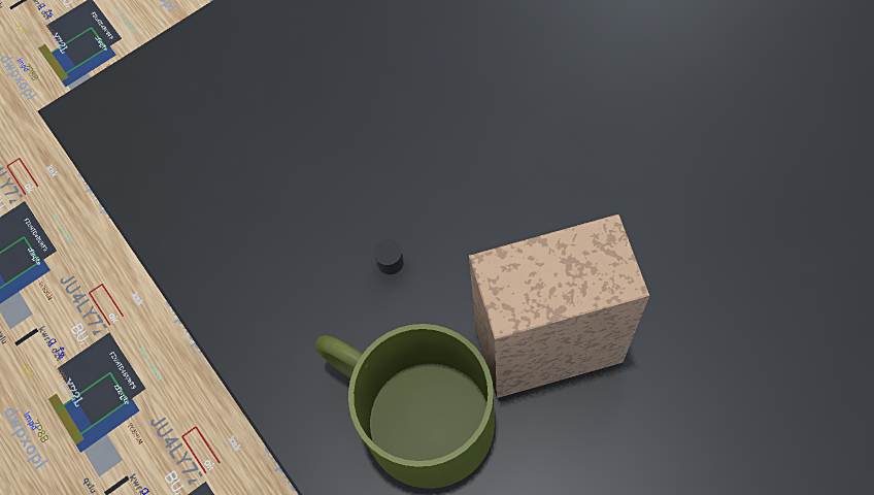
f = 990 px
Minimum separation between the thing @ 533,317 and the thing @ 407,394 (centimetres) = 0.4
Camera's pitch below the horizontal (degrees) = 67
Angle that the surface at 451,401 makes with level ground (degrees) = 0
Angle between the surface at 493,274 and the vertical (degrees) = 90
